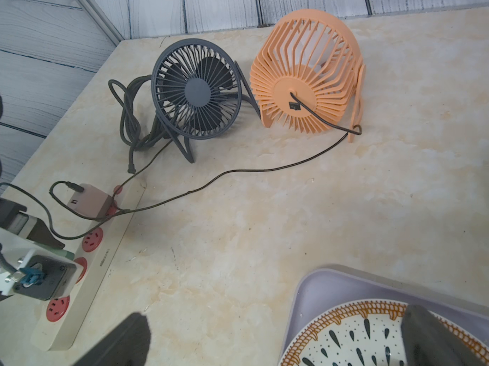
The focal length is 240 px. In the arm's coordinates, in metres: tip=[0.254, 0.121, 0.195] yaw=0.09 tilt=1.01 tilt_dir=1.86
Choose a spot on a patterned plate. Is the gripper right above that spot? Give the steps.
Patterned plate: pixel (346, 344)
Spot straight below the gripper: (315, 324)
Offset right in the picture ≈ 0.025 m
Offset up in the picture ≈ -0.014 m
Picture right, in the arm's axes = (cos(yaw), sin(yaw)) = (cos(0.09), sin(0.09)) = (0.996, 0.090)
Picture up, in the arm's axes = (-sin(yaw), cos(yaw)) = (-0.090, 0.996)
Move = offset right * picture right + offset up * picture up = 0.025 * (0.996, 0.090) + (-0.014) * (-0.090, 0.996) = (0.026, -0.012) m
New position = tip + move = (0.254, 0.121) + (0.026, -0.012) = (0.280, 0.109) m
Length of the move = sqrt(0.026^2 + (-0.012)^2) = 0.029 m
Lined up (within 0.02 m)? 0.029 >= 0.02, so no
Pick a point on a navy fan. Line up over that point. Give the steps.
Navy fan: pixel (195, 89)
Spot straight below the gripper: (315, 324)
Offset right in the picture ≈ -0.138 m
Offset up in the picture ≈ 0.281 m
Picture right, in the arm's axes = (cos(yaw), sin(yaw)) = (cos(0.09), sin(0.09)) = (0.996, 0.090)
Picture up, in the arm's axes = (-sin(yaw), cos(yaw)) = (-0.090, 0.996)
Move = offset right * picture right + offset up * picture up = -0.138 * (0.996, 0.090) + 0.281 * (-0.090, 0.996) = (-0.163, 0.267) m
New position = tip + move = (0.254, 0.121) + (-0.163, 0.267) = (0.091, 0.388) m
Length of the move = sqrt((-0.163)^2 + 0.267^2) = 0.313 m
Lined up to begin with (within 0.02 m)? 0.313 >= 0.02, so no
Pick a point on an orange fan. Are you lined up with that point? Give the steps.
Orange fan: pixel (305, 72)
Spot straight below the gripper: (315, 324)
Offset right in the picture ≈ 0.020 m, after correcting for the viewing angle (in raw pixels, the point is left of the landing spot)
Offset up in the picture ≈ 0.249 m
Picture right, in the arm's axes = (cos(yaw), sin(yaw)) = (cos(0.09), sin(0.09)) = (0.996, 0.090)
Picture up, in the arm's axes = (-sin(yaw), cos(yaw)) = (-0.090, 0.996)
Move = offset right * picture right + offset up * picture up = 0.020 * (0.996, 0.090) + 0.249 * (-0.090, 0.996) = (-0.002, 0.250) m
New position = tip + move = (0.254, 0.121) + (-0.002, 0.250) = (0.252, 0.371) m
Length of the move = sqrt((-0.002)^2 + 0.250^2) = 0.250 m
Lined up (within 0.02 m)? 0.250 >= 0.02, so no
